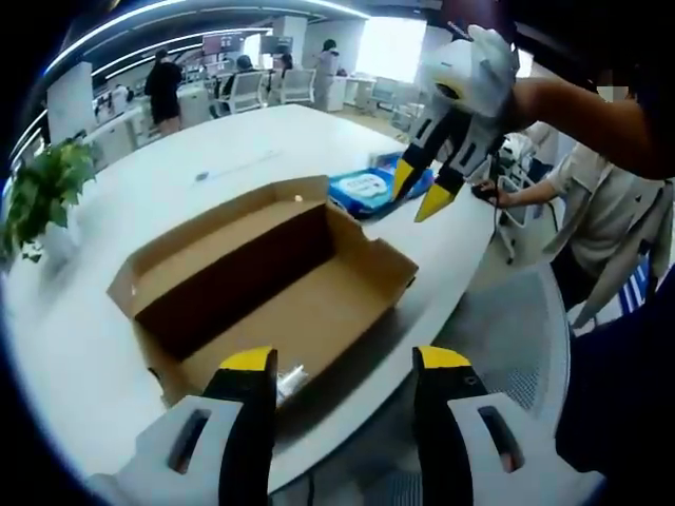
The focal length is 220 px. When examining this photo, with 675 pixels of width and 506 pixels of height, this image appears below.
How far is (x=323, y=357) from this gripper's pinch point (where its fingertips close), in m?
0.143

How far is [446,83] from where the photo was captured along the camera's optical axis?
12.1cm

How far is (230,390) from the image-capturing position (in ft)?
0.202

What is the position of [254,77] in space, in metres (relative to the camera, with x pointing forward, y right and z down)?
(1.844, -1.064, -2.034)

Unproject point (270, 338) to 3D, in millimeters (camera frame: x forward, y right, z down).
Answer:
(247, -92, 107)

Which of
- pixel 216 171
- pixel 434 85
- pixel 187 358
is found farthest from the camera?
pixel 216 171

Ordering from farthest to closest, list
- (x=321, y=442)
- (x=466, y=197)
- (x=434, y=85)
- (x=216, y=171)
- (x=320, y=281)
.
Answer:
(x=466, y=197), (x=216, y=171), (x=320, y=281), (x=321, y=442), (x=434, y=85)

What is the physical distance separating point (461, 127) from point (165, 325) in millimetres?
387

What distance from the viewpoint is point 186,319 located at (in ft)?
0.664

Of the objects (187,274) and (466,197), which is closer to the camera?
(187,274)

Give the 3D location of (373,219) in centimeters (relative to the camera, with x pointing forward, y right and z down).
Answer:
(42.9, 5.5, -6.2)

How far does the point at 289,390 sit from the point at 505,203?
0.748m

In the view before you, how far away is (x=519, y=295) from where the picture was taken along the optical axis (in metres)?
0.227

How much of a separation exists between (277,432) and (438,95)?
1.232 feet

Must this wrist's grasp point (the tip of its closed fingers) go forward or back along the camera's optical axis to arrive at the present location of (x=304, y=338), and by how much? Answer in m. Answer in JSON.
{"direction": "forward", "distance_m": 0.131}

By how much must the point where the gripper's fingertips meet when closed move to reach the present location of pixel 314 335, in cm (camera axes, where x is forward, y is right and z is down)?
(13.5, -3.6, 5.3)

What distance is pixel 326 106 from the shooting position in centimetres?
320.2

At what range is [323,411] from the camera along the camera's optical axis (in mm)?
201

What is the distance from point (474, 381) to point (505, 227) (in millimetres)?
2489

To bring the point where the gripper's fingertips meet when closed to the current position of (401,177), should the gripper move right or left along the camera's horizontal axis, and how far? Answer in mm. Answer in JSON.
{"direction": "right", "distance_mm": 61}

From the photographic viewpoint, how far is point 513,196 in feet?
1.853

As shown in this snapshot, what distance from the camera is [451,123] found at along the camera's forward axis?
0.186 metres

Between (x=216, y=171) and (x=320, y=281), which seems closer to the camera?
(x=320, y=281)

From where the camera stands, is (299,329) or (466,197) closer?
(299,329)

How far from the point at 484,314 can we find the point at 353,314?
19.1cm

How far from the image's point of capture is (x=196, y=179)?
1.474 feet

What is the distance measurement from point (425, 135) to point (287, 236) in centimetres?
20.2
